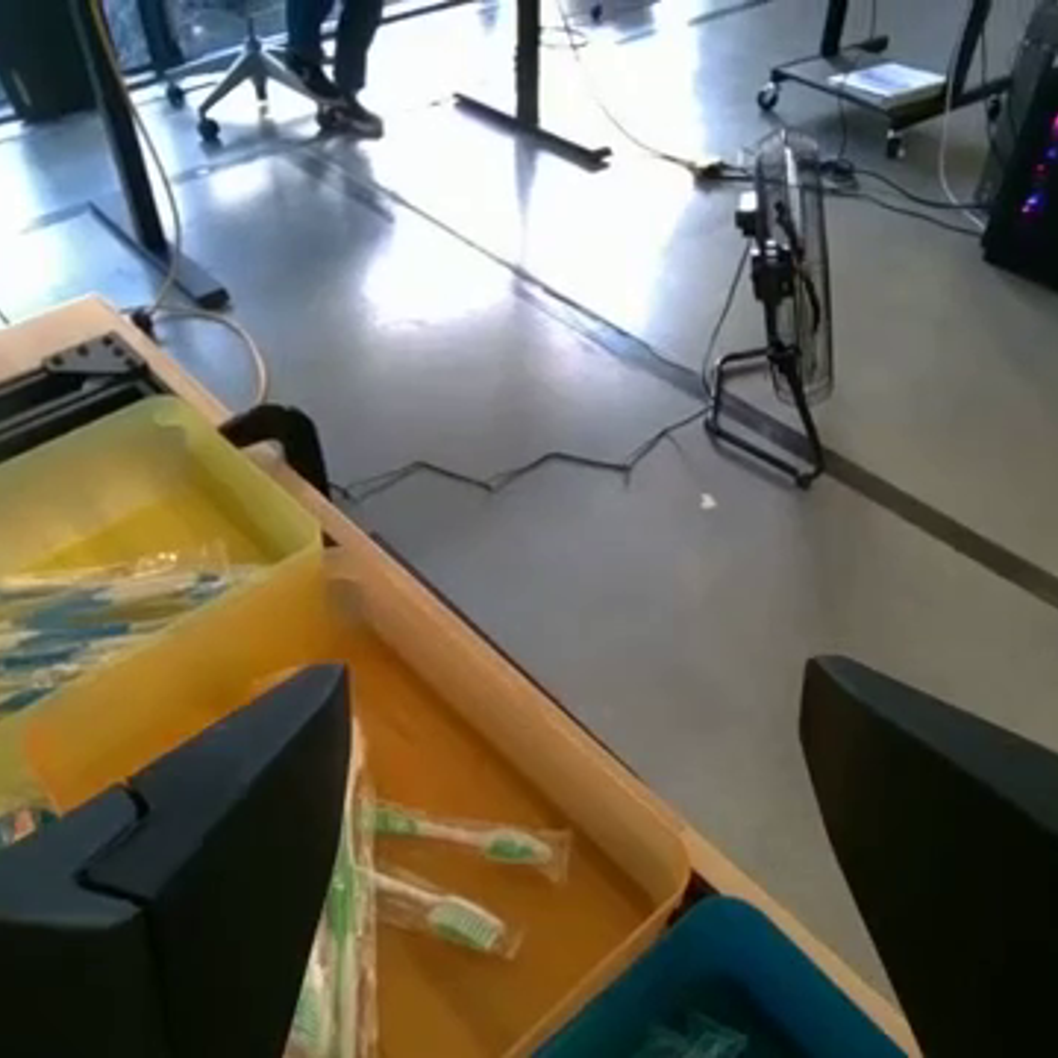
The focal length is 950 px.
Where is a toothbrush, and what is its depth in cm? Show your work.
Location: (456, 921)
Edge pixels: (383, 895), (506, 936)
Size in the image = sqrt((506 - 383)**2 + (936 - 895)**2) = 130 px
Real size ~ 5.8 cm
Distance = focal length * real size / size in the image = 950 * 5.8 / 130 = 42.4 cm
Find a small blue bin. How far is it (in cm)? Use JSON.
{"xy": [724, 971], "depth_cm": 37.0}
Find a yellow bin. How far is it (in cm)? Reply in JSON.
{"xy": [136, 489], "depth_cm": 62.8}
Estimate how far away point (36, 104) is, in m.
3.24
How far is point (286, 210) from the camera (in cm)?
287.6
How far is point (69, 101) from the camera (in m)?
3.27
